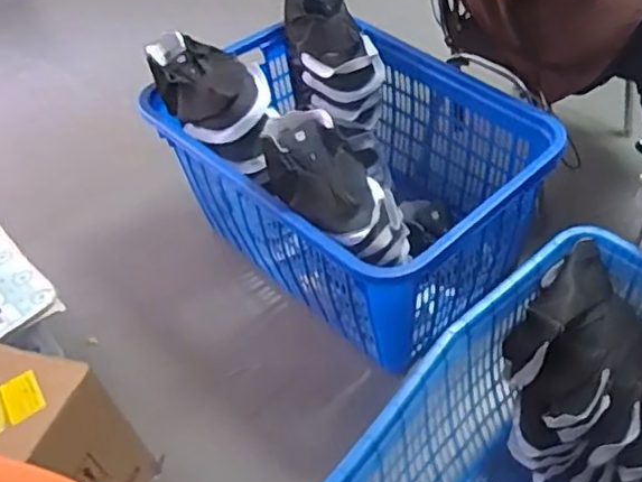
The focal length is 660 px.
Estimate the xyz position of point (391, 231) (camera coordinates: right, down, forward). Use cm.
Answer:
(14.1, -1.9, 129.7)

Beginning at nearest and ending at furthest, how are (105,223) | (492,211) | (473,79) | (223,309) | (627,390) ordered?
(627,390) < (492,211) < (473,79) < (223,309) < (105,223)

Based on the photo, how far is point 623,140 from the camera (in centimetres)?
187.3

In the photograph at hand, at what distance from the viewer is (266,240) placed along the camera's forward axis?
161.3 centimetres

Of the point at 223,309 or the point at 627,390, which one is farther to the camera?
the point at 223,309

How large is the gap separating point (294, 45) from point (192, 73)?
1.039 feet

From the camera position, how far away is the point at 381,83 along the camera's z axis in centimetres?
168.7

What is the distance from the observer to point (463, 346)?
109.6 centimetres

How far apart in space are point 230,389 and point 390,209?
57.1 centimetres

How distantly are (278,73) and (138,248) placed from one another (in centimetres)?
59.9

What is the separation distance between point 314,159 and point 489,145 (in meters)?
0.533

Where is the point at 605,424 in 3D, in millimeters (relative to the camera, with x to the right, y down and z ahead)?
(487, 317, 1070)

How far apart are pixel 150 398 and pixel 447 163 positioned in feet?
2.987

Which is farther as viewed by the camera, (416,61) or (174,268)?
(174,268)

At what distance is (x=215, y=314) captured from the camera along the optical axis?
170.6 centimetres

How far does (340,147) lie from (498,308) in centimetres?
42.5

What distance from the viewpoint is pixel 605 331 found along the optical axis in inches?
43.14

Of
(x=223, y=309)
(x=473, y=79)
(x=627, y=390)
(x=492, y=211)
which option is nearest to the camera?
(x=627, y=390)

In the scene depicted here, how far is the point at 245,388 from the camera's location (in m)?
1.537

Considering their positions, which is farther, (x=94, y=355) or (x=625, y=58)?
(x=94, y=355)

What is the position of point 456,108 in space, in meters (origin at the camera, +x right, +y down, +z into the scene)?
(0.334, -0.327, 1.596)

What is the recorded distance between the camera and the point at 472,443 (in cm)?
127.0

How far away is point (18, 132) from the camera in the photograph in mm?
2164
